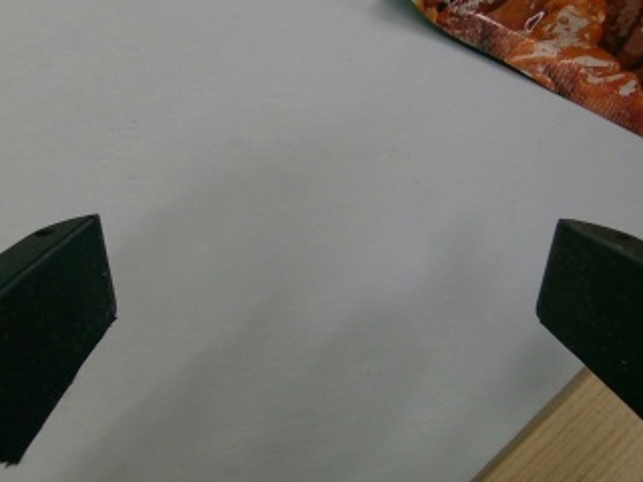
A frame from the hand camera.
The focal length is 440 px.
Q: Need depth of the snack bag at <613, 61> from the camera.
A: 17.6 cm
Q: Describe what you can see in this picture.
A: Two dark gripper fingers reach in from the left and right over a plain whitish surface, with part of a shiny packet with a reddish-brown food picture at the top right and a bit of light wood at the bottom right.
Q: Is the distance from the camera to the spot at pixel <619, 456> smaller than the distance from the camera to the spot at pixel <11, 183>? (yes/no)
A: Yes
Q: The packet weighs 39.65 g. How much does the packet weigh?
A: 39.65 g
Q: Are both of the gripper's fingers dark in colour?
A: Yes, both are dark.
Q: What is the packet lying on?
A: The packet is lying on the plain whitish surface.
